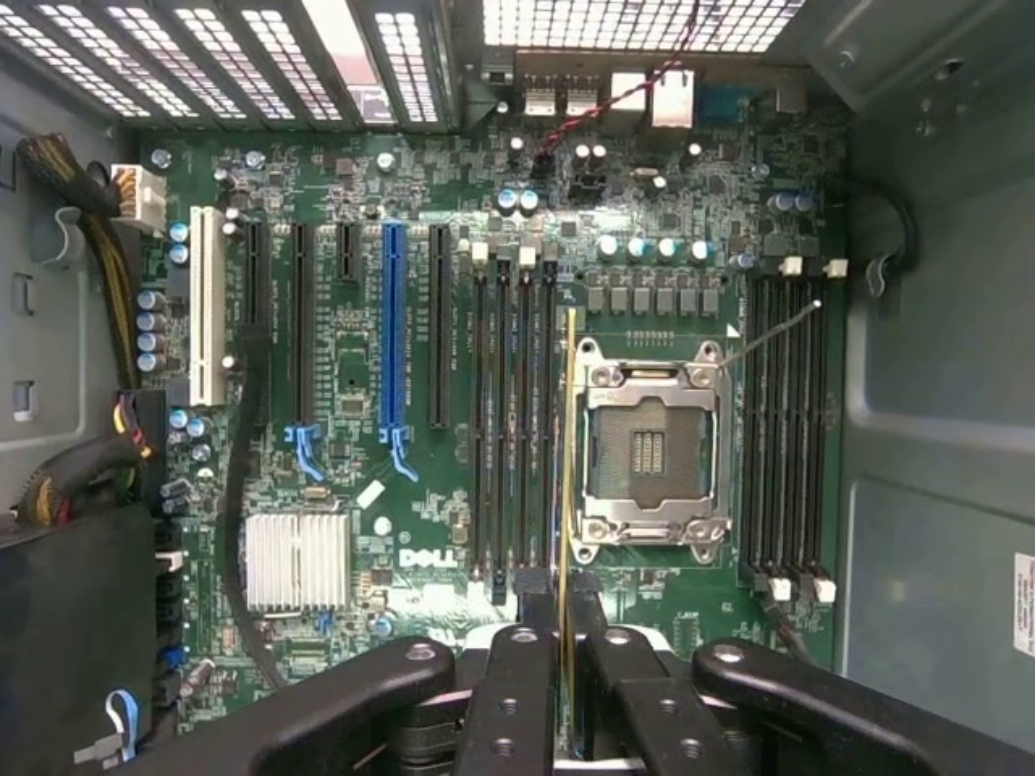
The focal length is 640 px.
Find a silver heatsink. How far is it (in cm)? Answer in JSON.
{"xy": [296, 560], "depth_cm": 28.5}
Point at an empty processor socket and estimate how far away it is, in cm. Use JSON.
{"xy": [647, 447], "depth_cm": 29.1}
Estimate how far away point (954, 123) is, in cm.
22.6
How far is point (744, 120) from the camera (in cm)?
29.0
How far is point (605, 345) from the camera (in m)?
0.291
